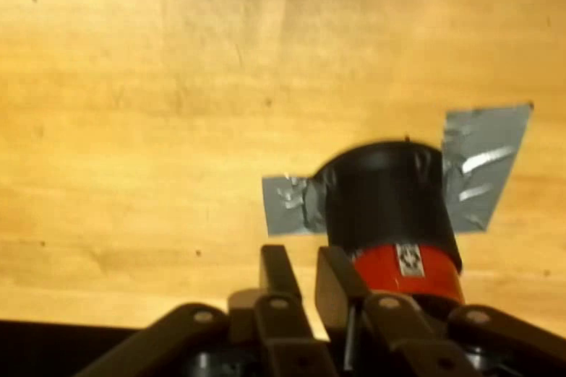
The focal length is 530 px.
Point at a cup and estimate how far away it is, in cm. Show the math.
Position in the image: (392, 206)
Edges: (328, 239), (448, 216)
Apparent span = sqrt((448 - 328)^2 + (239 - 216)^2) = 122 px
Actual span: about 7.7 cm
Depth = focal length * actual span / apparent span = 530 * 7.7 / 122 = 33.5 cm
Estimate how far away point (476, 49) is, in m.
0.28
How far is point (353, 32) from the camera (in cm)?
27.8
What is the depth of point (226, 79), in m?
0.31
